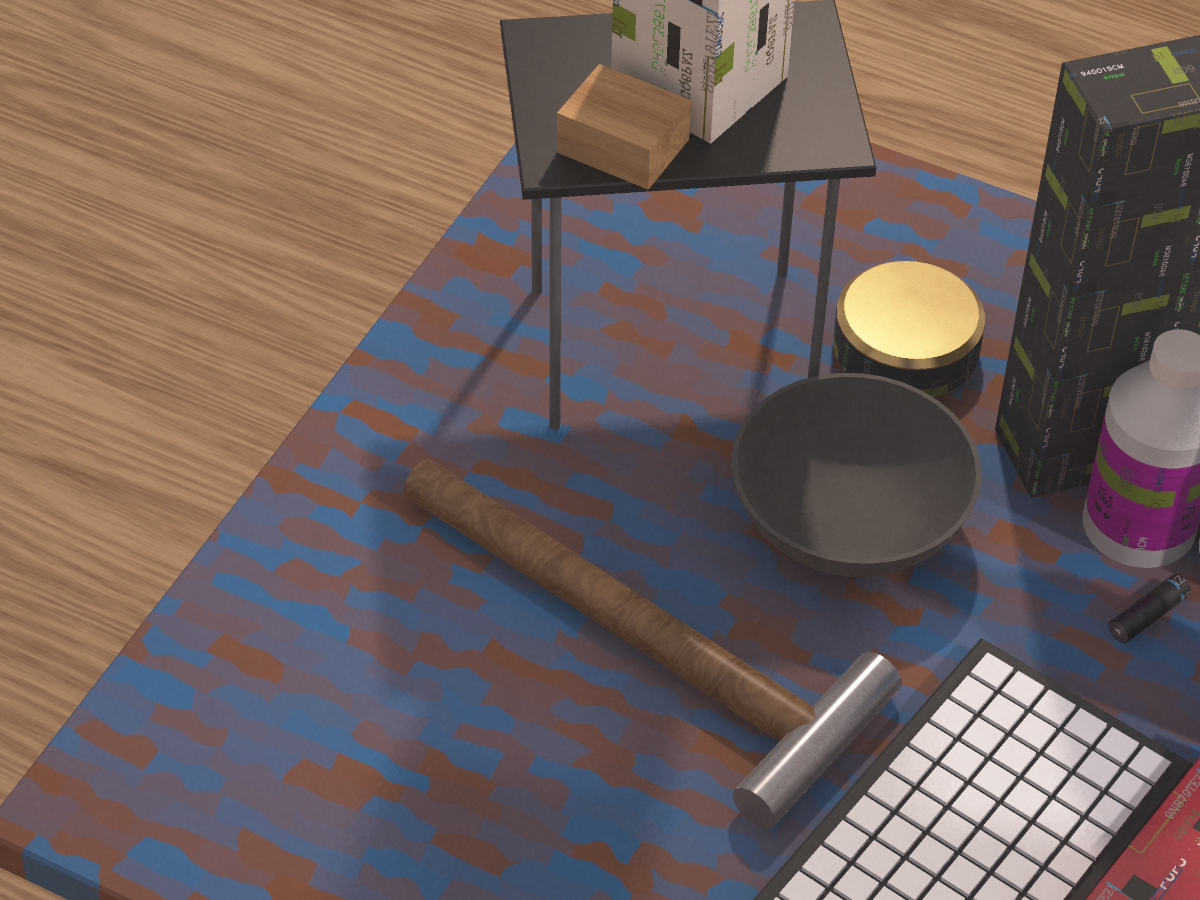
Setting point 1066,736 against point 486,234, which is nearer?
point 1066,736

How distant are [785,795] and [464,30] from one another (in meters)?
1.450

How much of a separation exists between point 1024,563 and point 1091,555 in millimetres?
38

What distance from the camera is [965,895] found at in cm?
139.3

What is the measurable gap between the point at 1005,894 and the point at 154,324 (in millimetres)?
1275

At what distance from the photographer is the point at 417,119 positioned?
265.0 cm

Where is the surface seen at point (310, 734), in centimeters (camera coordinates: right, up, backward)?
(-15.0, -14.7, -146.7)

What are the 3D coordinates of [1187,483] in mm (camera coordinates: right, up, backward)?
(310, -18, -1496)

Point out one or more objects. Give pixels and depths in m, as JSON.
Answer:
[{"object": "battery", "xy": [1149, 608], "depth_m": 1.511}, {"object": "bowl", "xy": [855, 473], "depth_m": 1.582}]

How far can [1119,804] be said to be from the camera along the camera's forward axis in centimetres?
142.6

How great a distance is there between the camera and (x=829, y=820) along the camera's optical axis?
1421 mm

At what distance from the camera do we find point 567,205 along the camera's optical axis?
1.724 metres

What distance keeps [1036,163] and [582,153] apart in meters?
1.244

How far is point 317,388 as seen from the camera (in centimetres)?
242.8

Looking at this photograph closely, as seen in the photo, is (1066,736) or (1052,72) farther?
(1052,72)

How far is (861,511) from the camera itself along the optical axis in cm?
156.5

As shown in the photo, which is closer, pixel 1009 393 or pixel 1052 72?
pixel 1009 393

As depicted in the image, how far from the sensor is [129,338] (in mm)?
2463
